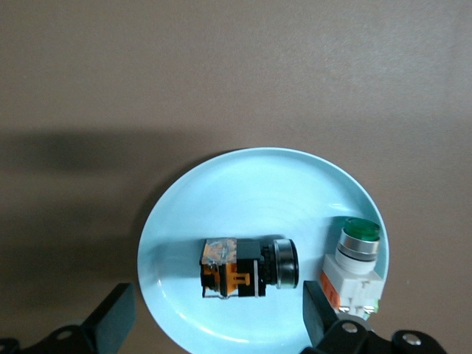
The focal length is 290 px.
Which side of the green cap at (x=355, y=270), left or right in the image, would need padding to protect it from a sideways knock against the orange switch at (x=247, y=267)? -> left
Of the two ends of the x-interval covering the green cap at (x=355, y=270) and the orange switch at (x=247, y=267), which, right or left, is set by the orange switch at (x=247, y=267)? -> left
